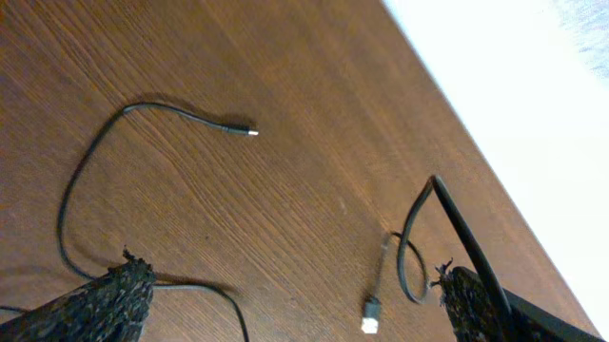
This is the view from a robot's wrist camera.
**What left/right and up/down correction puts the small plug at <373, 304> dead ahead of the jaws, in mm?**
right: 64, then down: 165

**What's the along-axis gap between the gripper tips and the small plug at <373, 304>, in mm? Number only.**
132

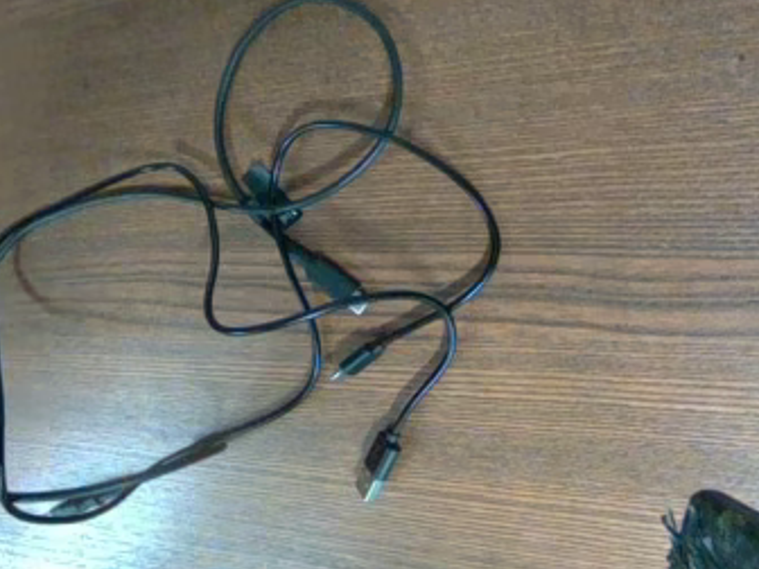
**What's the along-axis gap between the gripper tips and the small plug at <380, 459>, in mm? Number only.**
179

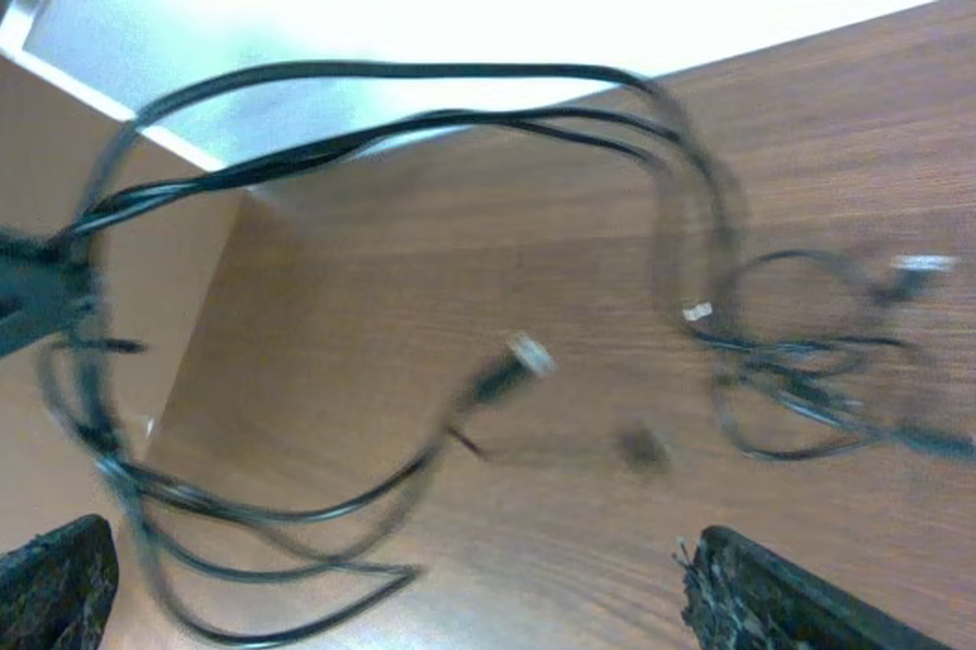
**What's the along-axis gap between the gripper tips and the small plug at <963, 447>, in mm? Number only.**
170

